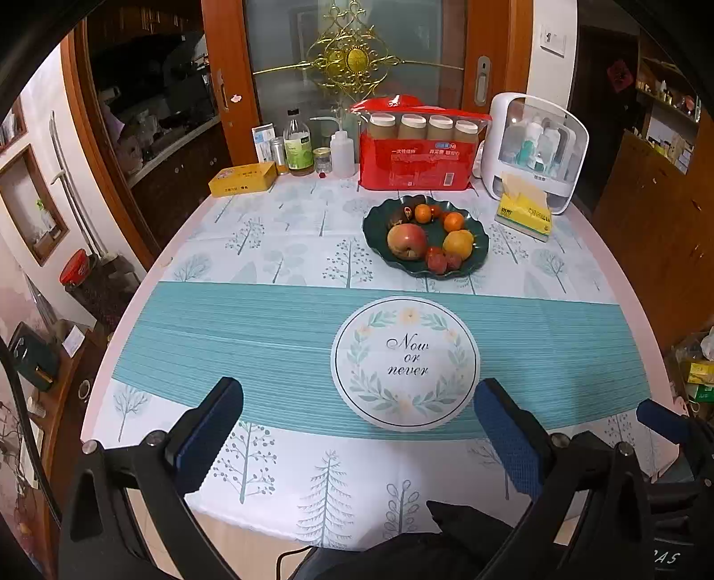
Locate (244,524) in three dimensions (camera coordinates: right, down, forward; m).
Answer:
(-0.128, 0.265, 0.206)

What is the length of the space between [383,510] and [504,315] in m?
0.331

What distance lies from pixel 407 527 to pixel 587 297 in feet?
1.686

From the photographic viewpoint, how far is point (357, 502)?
233 millimetres

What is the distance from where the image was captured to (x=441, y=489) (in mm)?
236

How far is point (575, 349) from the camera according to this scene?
0.339m

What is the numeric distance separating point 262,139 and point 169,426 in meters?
0.758

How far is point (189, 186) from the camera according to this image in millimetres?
1460

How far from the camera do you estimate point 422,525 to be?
0.687 feet

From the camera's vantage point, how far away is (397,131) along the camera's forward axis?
0.532 m

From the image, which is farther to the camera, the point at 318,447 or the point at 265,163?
the point at 265,163

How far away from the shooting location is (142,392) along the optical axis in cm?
31.0

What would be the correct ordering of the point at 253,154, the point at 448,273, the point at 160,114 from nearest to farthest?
the point at 448,273
the point at 253,154
the point at 160,114

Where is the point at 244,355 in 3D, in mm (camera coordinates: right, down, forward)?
(-159, 92, 359)

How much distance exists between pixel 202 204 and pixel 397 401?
0.712 meters

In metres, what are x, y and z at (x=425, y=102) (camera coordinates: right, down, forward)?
(0.202, -0.556, 0.655)

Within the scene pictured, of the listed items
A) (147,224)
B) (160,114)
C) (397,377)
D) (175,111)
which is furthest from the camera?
(175,111)

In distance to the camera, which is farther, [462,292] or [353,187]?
[353,187]

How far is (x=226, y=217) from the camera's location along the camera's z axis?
60.2 centimetres

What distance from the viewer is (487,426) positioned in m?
0.097

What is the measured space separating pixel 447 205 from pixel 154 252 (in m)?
1.383

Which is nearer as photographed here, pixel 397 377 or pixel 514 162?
pixel 397 377

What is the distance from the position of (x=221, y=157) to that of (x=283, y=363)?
2085 mm
